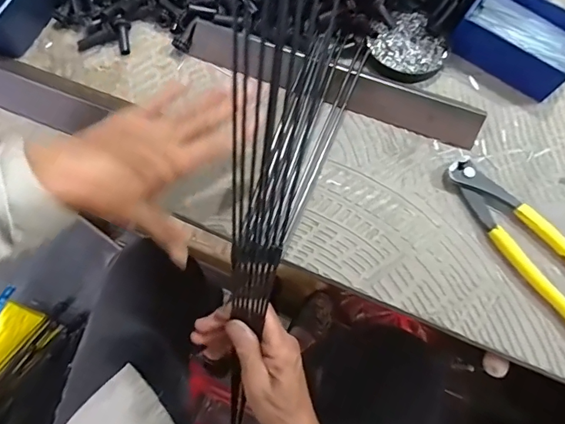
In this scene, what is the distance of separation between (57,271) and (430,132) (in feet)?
3.423

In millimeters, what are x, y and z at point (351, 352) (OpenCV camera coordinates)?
(82, 166, 574)

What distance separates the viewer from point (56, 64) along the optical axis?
41.7cm

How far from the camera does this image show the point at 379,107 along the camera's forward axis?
1.357ft

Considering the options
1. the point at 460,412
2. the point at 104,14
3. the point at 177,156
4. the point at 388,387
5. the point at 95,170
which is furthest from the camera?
the point at 460,412

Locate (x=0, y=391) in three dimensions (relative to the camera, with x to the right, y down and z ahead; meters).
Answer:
(-0.633, 0.393, 1.035)

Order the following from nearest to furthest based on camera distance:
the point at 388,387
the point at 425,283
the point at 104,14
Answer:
the point at 425,283 → the point at 104,14 → the point at 388,387

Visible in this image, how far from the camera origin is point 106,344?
1.697 feet

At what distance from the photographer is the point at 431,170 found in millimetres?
407

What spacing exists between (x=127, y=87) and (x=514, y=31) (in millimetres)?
392

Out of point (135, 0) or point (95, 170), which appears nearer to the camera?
point (95, 170)

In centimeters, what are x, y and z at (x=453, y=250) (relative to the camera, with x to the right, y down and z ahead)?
(14.2, 2.9, 38.4)

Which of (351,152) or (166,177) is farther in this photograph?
(351,152)

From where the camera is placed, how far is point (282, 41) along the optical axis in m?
0.431

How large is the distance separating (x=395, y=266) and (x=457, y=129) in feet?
0.465

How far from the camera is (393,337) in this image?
54.2 centimetres

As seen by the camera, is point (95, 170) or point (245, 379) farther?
point (245, 379)

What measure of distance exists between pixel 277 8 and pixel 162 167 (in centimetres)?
21.7

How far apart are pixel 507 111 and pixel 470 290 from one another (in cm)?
18.5

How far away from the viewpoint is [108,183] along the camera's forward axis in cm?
29.4

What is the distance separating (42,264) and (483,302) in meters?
1.118

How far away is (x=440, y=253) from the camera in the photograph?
1.256 feet

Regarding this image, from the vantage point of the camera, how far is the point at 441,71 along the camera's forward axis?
1.445ft
